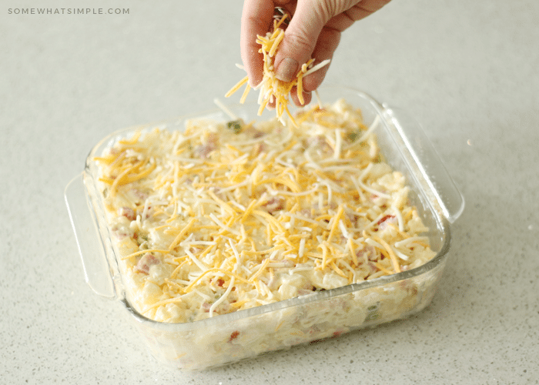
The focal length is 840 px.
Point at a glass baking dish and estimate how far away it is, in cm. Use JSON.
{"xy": [290, 311], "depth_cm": 50.2}
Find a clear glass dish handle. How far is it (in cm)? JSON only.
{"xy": [89, 239], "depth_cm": 55.5}
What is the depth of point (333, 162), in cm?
60.2
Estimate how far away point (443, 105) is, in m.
0.72
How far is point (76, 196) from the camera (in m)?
0.58
